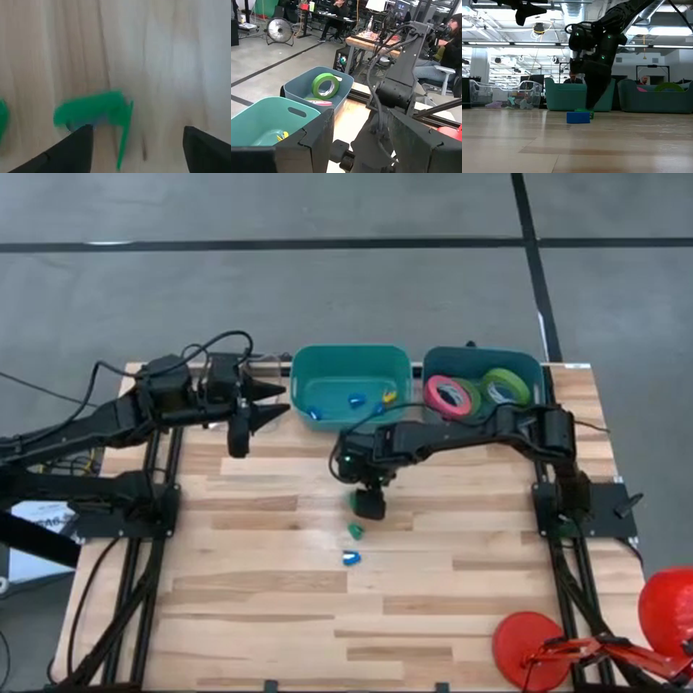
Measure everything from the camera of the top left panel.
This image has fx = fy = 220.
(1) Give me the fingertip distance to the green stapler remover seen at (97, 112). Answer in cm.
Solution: 2.5 cm
